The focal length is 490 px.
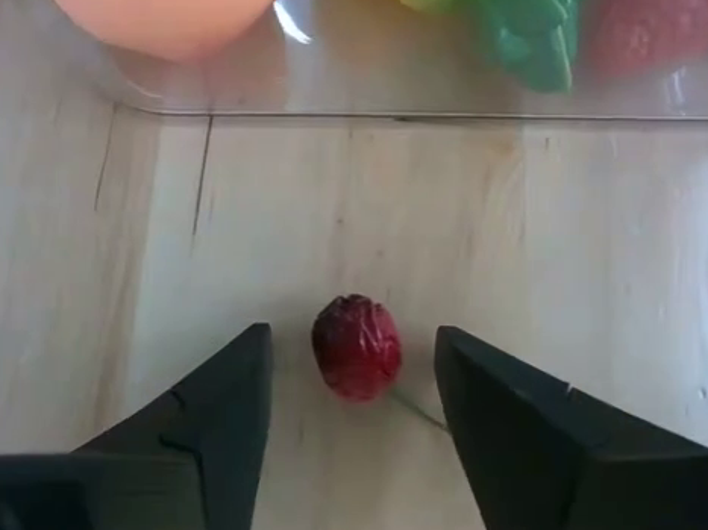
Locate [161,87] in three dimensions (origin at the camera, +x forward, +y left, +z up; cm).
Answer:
(11.4, 4.6, 4.2)

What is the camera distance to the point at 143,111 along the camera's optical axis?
113 mm

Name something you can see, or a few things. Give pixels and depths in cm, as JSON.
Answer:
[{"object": "small dark red berry", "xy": [357, 346], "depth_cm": 9.4}]

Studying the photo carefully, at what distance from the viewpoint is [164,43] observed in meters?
0.10

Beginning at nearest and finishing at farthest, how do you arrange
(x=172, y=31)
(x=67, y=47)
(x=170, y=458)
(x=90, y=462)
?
(x=90, y=462), (x=170, y=458), (x=172, y=31), (x=67, y=47)

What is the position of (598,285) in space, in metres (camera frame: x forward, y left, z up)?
(0.121, -0.058, -0.005)

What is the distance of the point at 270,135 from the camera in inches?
4.58

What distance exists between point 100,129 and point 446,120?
3.26 inches

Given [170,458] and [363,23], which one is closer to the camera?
[170,458]

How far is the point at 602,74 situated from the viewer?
0.13 metres

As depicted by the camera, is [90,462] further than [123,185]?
No

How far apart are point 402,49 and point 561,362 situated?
0.08 metres

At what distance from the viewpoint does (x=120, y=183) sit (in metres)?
0.11

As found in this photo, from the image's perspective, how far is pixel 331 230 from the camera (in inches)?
4.49

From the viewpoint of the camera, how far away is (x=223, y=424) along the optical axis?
0.210 feet

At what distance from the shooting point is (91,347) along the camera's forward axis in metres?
0.10

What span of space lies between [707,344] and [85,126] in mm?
155
